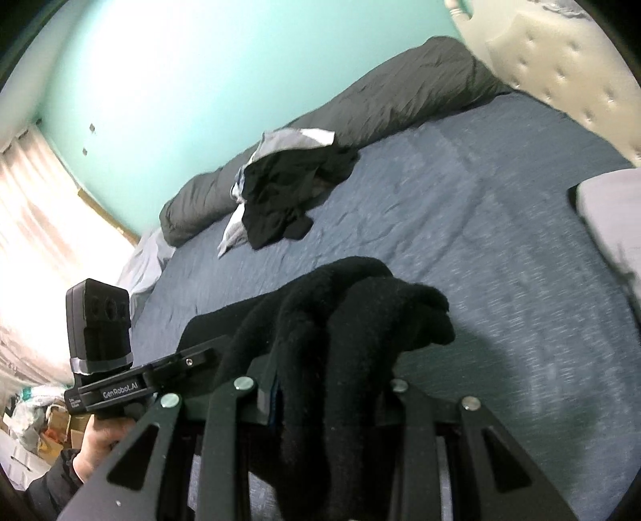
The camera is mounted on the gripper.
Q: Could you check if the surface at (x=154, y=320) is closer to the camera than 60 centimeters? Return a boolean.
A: False
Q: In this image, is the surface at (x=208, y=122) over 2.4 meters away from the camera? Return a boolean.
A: False
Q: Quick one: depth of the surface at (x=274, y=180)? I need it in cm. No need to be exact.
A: Estimated at 79 centimeters.
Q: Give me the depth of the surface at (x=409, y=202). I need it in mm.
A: That's 519 millimeters.
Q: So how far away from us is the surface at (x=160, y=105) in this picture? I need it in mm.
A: Estimated at 917 millimeters.
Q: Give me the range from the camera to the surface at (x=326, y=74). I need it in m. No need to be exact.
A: The surface at (x=326, y=74) sits about 0.84 meters away.
